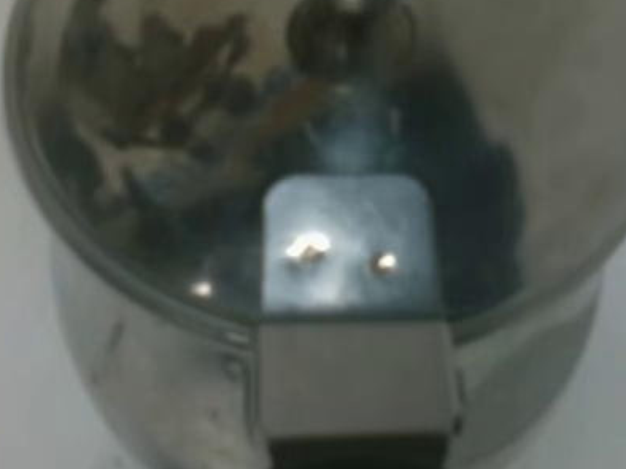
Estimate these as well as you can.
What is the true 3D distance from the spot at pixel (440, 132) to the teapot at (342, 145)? 13 millimetres
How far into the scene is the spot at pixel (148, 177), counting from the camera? 125 millimetres
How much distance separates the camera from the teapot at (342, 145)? 122 millimetres
